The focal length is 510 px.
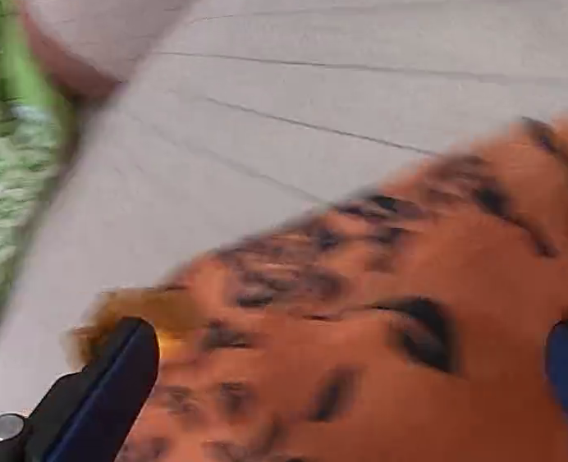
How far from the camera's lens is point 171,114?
0.40 meters

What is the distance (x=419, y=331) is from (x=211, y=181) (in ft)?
0.65

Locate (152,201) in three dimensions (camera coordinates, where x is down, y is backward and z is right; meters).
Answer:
(-0.020, -0.365, -0.098)

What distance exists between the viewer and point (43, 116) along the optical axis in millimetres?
580

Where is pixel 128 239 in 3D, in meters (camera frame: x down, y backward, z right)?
(0.008, -0.382, -0.121)

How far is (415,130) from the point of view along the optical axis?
0.591ft

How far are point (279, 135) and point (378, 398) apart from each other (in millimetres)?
160

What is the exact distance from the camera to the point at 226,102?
0.32 meters

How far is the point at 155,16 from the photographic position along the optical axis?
537mm

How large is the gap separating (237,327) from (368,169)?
0.08 m

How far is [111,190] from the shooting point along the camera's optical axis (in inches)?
18.06

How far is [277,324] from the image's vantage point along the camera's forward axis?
175 millimetres

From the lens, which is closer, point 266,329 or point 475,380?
point 475,380

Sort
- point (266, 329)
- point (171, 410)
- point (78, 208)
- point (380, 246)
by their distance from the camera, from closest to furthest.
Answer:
point (380, 246) → point (266, 329) → point (171, 410) → point (78, 208)

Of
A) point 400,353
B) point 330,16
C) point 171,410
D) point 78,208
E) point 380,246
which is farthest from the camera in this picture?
point 78,208

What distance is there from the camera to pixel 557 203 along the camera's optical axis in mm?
113

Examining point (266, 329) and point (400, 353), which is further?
point (266, 329)

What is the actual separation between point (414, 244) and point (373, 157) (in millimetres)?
63

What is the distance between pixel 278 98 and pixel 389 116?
0.297 ft

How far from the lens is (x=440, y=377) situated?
119mm

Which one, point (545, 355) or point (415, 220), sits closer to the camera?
point (545, 355)

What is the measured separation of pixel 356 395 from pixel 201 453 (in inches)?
3.24

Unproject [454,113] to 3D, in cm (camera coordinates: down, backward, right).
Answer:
(-4.1, -16.8, 6.0)
